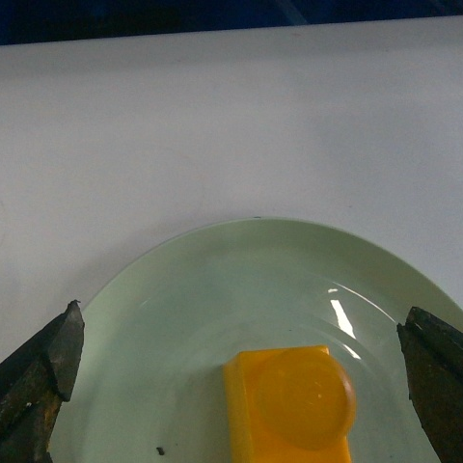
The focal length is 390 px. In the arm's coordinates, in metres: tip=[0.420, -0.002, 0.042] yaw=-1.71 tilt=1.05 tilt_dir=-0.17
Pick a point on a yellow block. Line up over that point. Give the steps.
Yellow block: pixel (289, 405)
Where the gripper would land: (220, 373)
Gap right in the image ≈ 0.015 m
Gap up in the image ≈ -0.017 m
Image right, in the arm's axes = (cos(yaw), sin(yaw)) = (cos(-1.71), sin(-1.71)) = (-0.139, -0.990)
Image up, in the arm's axes = (-sin(yaw), cos(yaw)) = (0.990, -0.139)
Move = gap right × image right + gap up × image up = 0.015 × (-0.139, -0.990) + (-0.017) × (0.990, -0.139) = (-0.019, -0.012) m
New position = tip + move = (0.420, -0.002) + (-0.019, -0.012) = (0.401, -0.014) m
Distance to move = √((-0.019)² + (-0.012)²) = 0.022 m
Lined up already (within 0.02 m)? 0.022 ≥ 0.02, so no
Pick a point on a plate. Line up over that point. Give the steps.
Plate: pixel (168, 310)
Where the gripper would land: (220, 373)
Gap right in the image ≈ -0.021 m
Gap up in the image ≈ 0.027 m
Image right, in the arm's axes = (cos(yaw), sin(yaw)) = (cos(-1.71), sin(-1.71)) = (-0.139, -0.990)
Image up, in the arm's axes = (-sin(yaw), cos(yaw)) = (0.990, -0.139)
Move = gap right × image right + gap up × image up = -0.021 × (-0.139, -0.990) + 0.027 × (0.990, -0.139) = (0.030, 0.017) m
New position = tip + move = (0.420, -0.002) + (0.030, 0.017) = (0.450, 0.015) m
Distance to move = √(0.030² + 0.017²) = 0.034 m
Lined up already (within 0.02 m)? 0.034 ≥ 0.02, so no
